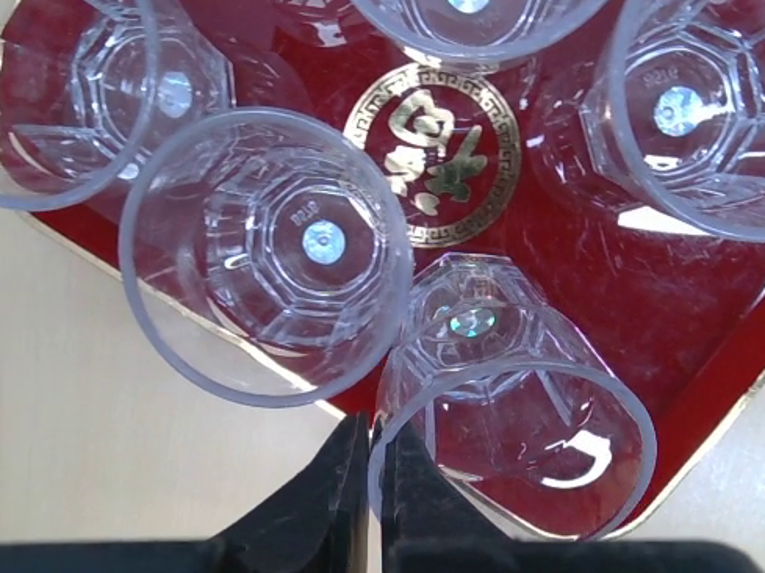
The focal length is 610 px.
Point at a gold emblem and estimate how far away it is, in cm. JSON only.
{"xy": [440, 130], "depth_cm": 18.7}
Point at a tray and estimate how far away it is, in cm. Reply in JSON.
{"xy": [690, 313], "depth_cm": 19.4}
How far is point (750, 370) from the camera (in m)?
0.185
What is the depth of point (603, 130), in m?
0.183
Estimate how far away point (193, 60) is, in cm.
17.7
